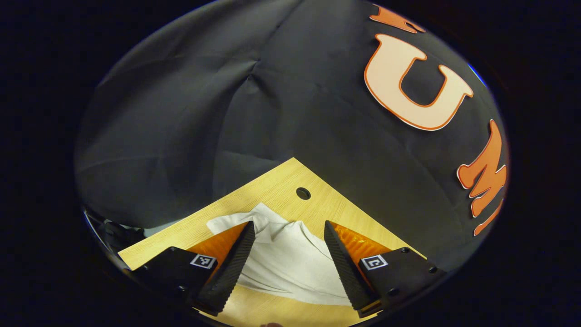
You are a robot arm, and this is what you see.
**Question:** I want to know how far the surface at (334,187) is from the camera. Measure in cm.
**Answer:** ~48.8 centimetres

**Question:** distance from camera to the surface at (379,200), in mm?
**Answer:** ~400 millimetres

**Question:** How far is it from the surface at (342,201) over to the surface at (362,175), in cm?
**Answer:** ~13.0 centimetres

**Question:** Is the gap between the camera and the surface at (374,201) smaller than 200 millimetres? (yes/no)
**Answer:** no

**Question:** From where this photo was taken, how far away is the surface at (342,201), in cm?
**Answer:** ~46.6 centimetres

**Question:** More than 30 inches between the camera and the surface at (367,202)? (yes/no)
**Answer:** no

